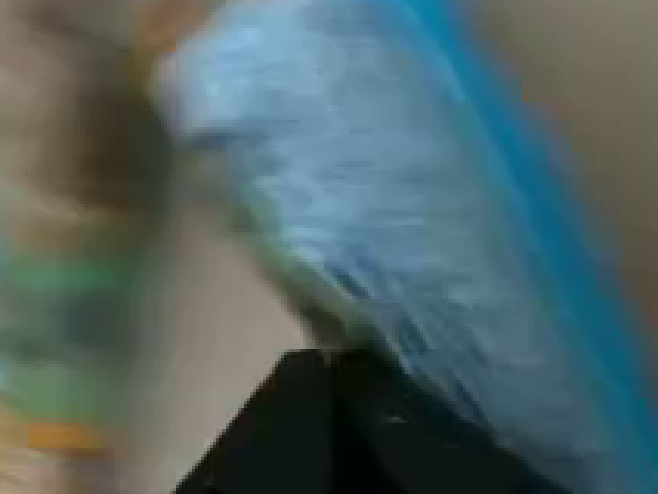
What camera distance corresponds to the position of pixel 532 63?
0.10m

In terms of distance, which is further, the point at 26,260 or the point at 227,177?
the point at 26,260

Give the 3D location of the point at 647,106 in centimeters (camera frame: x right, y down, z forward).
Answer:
(3.0, -1.3, 9.7)

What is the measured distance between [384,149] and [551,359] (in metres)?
0.02

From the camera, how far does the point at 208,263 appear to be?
5.07 inches

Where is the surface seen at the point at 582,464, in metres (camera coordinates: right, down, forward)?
(0.020, 0.018, 0.085)

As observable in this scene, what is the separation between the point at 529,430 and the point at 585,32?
0.128ft

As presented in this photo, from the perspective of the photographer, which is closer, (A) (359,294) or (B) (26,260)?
(A) (359,294)

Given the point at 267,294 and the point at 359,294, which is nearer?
the point at 359,294

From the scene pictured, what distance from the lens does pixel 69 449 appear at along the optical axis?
0.448ft

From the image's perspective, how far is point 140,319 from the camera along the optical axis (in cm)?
13.5

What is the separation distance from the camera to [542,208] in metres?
0.09

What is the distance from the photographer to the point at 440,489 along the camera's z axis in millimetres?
75

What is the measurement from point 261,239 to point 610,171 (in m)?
0.03

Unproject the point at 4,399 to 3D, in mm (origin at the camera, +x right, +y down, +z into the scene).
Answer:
(-45, 21, 135)

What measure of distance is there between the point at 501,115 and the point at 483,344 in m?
0.02

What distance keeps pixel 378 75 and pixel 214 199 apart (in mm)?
41

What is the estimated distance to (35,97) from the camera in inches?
4.73

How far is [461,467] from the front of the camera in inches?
3.08

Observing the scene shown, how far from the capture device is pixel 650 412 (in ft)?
0.29
